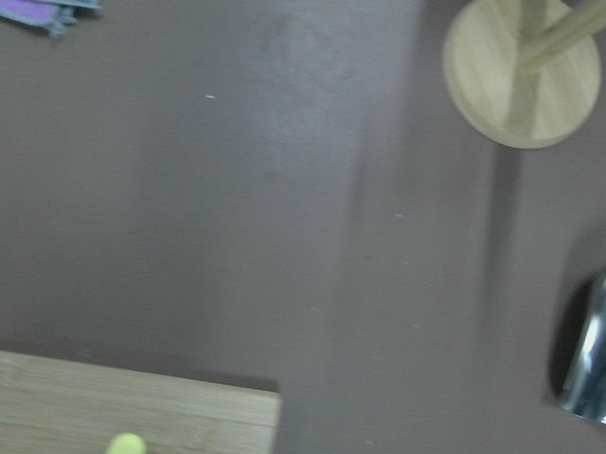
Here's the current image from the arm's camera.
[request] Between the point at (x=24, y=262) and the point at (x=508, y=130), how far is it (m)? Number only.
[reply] 0.395
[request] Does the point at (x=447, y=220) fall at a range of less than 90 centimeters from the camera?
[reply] Yes
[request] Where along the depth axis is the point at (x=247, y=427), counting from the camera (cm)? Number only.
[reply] 30.7
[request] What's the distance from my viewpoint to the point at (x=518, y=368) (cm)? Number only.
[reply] 35.8
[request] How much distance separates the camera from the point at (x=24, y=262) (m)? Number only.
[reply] 0.314
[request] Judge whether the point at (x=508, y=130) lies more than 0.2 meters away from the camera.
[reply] Yes
